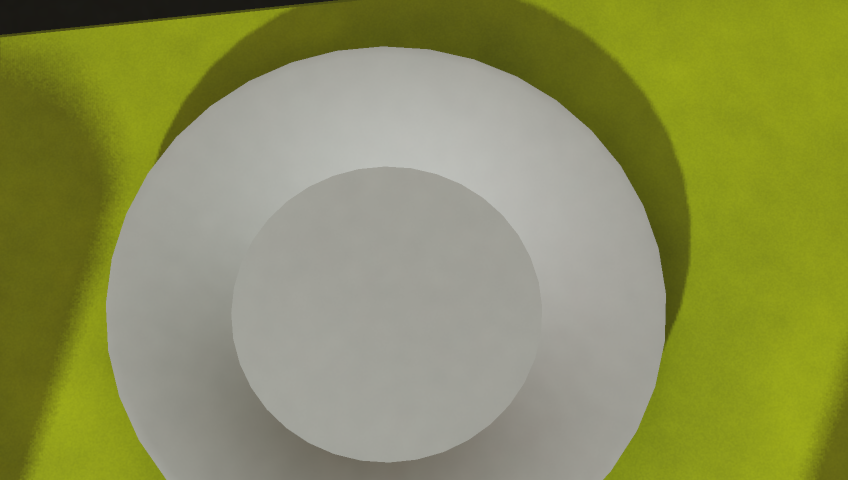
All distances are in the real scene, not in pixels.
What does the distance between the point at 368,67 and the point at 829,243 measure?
0.522 feet

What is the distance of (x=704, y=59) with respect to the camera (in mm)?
619

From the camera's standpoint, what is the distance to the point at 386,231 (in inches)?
23.35

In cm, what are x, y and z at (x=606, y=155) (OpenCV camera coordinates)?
(5.8, -2.7, 59.1)

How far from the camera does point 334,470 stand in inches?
22.19

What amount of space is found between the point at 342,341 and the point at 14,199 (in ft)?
0.386

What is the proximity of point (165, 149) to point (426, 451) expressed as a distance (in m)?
0.133

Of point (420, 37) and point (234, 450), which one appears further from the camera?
point (420, 37)

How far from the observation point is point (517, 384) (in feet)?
1.889

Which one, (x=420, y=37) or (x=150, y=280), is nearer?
(x=150, y=280)

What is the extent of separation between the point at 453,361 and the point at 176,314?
87mm

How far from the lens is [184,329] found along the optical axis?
0.575 metres

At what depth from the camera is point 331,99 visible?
1.968 ft

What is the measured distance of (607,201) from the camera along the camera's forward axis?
587 millimetres

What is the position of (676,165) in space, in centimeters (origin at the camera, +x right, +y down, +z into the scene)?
(8.2, -2.4, 60.6)

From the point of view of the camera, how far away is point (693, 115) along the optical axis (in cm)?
61.2

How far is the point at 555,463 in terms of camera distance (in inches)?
21.99

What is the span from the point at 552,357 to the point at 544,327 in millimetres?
11

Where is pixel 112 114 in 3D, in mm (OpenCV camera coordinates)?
(-103, -41, 611)

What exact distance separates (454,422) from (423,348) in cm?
2.6
